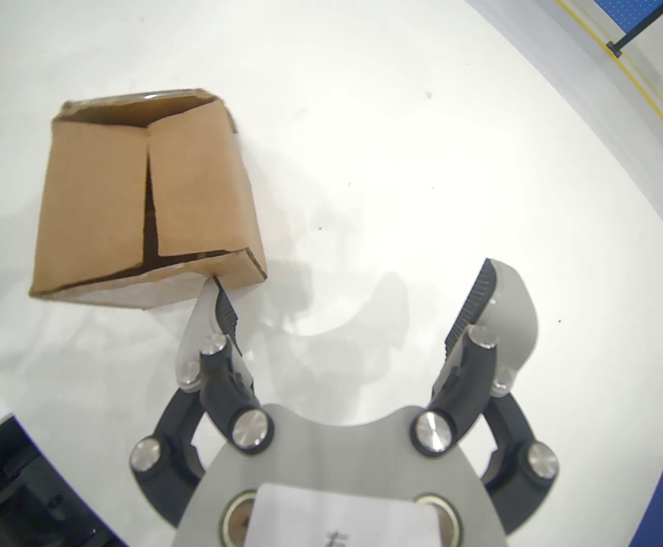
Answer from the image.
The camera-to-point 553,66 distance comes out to 142.8 cm.
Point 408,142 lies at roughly 23.1 cm from the camera.
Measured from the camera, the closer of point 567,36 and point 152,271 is point 152,271.
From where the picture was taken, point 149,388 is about 14.4 cm away.
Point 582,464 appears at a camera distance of 19.1 cm.
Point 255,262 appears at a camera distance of 12.1 cm.
